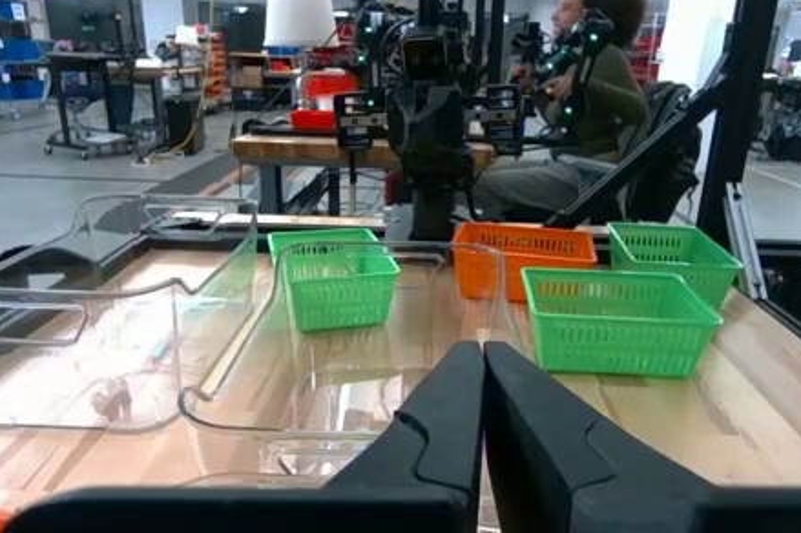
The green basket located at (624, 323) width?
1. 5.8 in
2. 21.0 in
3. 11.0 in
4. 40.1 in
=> 1
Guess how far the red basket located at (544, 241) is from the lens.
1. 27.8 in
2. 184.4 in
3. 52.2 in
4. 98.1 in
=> 1
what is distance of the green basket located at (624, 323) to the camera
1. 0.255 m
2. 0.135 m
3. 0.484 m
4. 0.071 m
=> 3
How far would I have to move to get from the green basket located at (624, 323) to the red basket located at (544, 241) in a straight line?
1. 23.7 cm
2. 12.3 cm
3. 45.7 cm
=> 1
